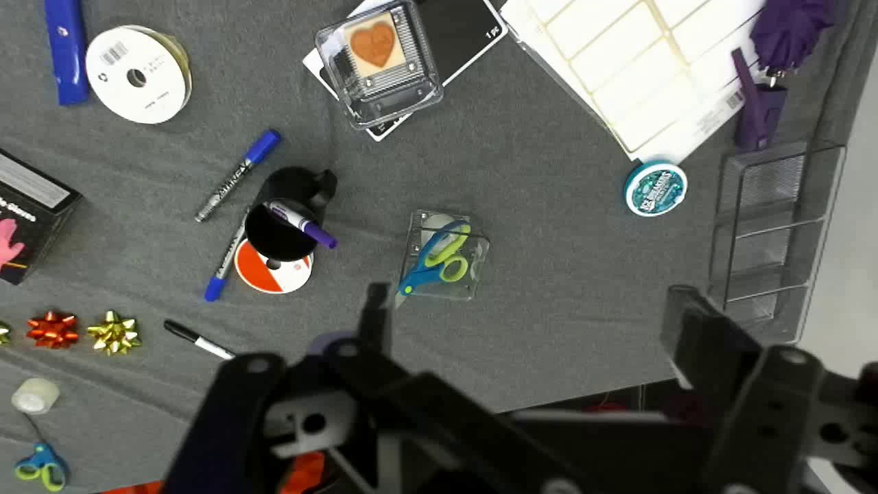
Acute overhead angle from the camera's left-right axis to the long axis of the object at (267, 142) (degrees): 43
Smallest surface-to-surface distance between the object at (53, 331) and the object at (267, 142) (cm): 25.0
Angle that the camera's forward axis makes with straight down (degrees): 32
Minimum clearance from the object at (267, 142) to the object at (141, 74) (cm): 8.1
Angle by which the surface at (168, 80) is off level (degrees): 1
